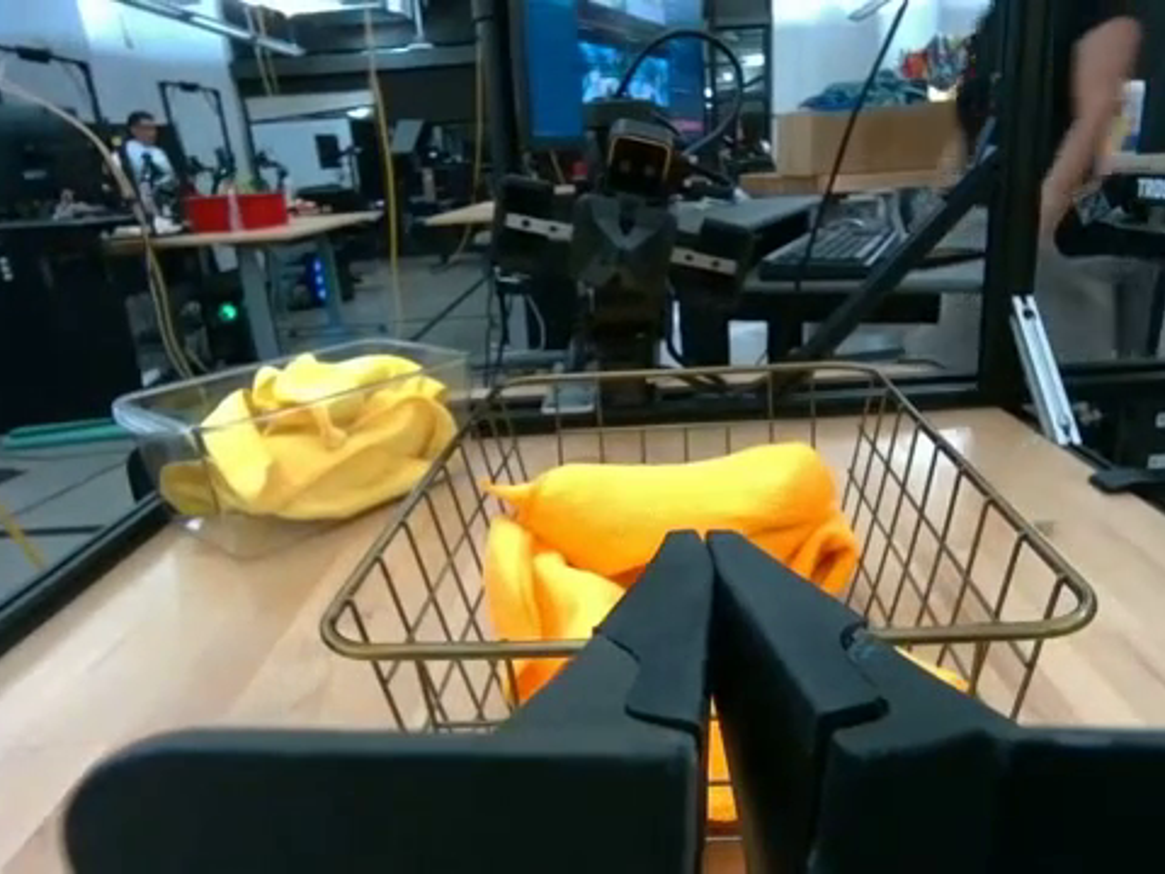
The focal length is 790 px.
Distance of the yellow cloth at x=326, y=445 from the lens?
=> It's about 58.8 centimeters away.
